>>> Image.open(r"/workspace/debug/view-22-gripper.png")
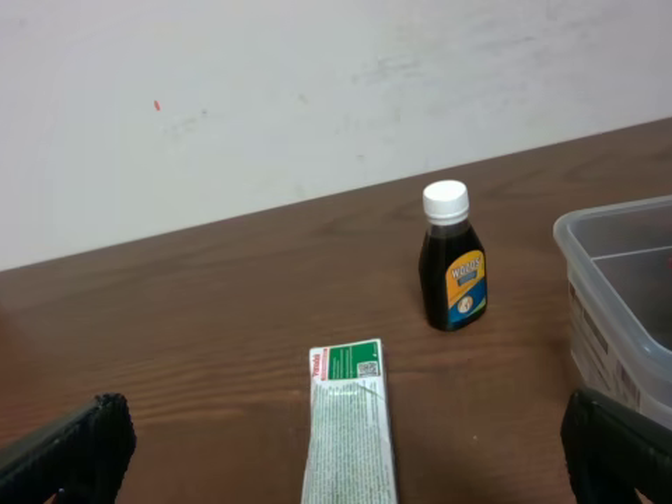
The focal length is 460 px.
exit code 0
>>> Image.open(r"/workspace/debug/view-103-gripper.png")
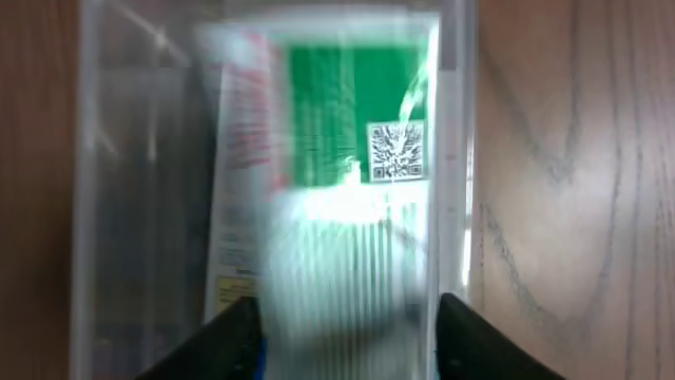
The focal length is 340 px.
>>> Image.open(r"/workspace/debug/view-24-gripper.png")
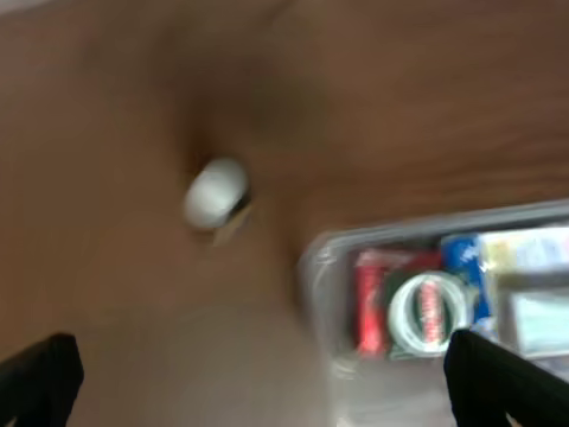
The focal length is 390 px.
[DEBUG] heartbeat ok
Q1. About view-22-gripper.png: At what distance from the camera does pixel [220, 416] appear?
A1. Approximately 328 mm.

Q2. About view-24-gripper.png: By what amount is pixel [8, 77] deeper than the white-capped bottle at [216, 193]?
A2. Pixel [8, 77] is farther by 124 mm.

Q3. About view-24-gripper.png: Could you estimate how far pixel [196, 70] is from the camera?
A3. Roughly 388 mm.

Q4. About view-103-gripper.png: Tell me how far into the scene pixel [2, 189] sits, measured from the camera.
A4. Close to 229 mm.

